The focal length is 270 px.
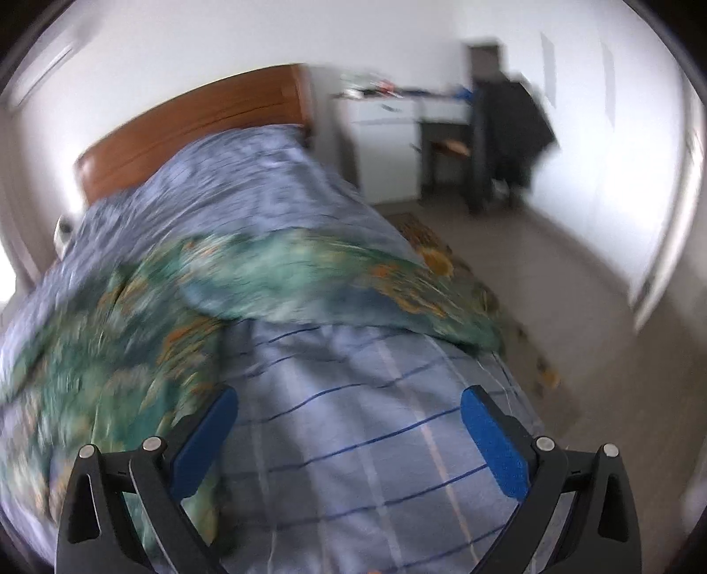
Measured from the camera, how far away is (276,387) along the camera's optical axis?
24.4 centimetres

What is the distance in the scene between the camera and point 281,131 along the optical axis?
1180mm

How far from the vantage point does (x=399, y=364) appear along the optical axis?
236mm

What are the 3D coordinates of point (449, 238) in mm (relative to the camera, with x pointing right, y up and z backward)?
(547, 365, -1366)

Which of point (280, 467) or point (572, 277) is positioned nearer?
point (280, 467)

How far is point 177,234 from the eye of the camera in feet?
1.939

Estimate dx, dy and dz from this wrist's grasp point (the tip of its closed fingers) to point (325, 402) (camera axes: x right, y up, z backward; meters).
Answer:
(-0.020, -0.044, -0.087)

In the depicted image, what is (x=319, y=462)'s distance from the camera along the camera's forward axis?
18.7 cm

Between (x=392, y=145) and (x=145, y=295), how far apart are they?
1534mm

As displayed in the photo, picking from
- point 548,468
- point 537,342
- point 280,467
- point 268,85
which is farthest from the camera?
point 268,85

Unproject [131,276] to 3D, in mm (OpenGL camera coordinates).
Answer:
(-471, 64, -448)

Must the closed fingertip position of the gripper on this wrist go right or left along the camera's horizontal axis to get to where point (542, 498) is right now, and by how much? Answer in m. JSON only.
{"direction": "right", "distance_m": 0.045}

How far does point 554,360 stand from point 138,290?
1.208 m

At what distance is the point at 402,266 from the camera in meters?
0.331

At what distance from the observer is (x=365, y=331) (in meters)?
0.279

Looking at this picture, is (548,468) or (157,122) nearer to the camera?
(548,468)

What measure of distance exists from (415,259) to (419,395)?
0.830 feet

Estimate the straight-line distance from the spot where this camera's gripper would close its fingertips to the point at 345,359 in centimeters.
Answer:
13.2

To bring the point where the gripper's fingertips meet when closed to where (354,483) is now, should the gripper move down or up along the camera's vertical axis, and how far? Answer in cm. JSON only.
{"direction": "down", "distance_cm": 9.3}

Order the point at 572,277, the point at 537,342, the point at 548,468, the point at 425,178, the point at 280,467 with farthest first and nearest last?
the point at 425,178 > the point at 572,277 > the point at 537,342 > the point at 280,467 > the point at 548,468

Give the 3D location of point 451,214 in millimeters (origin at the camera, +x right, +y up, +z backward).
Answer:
(658, 578, -1572)

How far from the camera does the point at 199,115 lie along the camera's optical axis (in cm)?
123.2

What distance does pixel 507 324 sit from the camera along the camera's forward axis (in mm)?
912

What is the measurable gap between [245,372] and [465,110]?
190.8 centimetres

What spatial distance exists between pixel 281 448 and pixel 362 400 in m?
0.082

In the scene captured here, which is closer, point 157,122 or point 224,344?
point 224,344

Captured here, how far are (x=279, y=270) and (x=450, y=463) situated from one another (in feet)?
0.911
